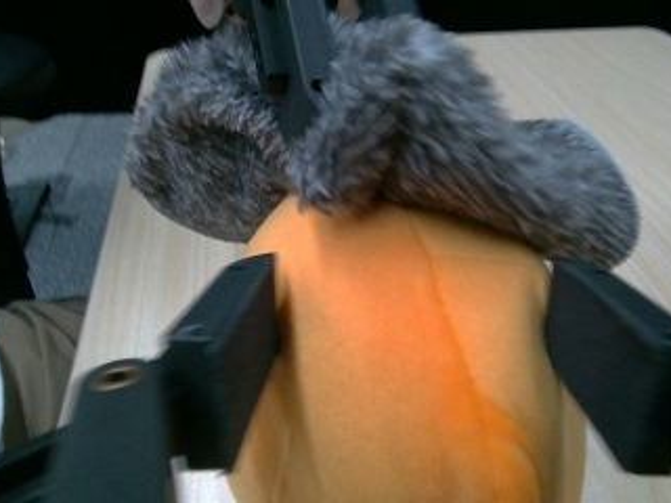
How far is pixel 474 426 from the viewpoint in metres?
0.087

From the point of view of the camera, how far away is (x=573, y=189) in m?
0.099

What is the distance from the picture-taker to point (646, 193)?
314 mm

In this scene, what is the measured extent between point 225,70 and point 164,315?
0.164 metres

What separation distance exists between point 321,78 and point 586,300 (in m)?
0.068

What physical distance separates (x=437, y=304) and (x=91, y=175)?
1.544 metres

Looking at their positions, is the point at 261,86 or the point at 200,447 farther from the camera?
the point at 261,86

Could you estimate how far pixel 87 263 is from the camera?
1171 mm

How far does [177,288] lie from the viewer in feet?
0.850

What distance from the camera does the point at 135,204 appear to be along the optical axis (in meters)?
0.309

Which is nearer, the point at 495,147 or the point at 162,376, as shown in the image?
the point at 162,376

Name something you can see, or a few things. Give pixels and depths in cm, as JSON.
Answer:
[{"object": "orange soft ball", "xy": [395, 346], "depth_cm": 9.3}]

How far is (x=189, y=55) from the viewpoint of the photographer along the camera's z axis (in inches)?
4.73

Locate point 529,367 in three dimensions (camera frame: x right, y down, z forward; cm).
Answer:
(3.5, 2.1, 8.0)

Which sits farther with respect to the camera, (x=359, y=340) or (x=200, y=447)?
(x=359, y=340)

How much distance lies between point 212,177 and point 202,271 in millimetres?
150

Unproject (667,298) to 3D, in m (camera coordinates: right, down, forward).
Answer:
(0.191, 0.027, 0.248)

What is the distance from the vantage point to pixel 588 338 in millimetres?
74
